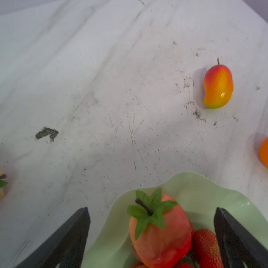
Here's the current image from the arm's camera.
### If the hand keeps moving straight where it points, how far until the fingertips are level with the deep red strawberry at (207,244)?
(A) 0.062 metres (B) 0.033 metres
(B)

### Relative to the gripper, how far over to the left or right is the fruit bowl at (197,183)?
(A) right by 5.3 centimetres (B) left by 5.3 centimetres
(A)

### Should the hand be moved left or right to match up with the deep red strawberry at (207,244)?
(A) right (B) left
(A)

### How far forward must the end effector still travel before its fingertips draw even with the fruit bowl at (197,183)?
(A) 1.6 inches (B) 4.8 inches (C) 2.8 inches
(C)

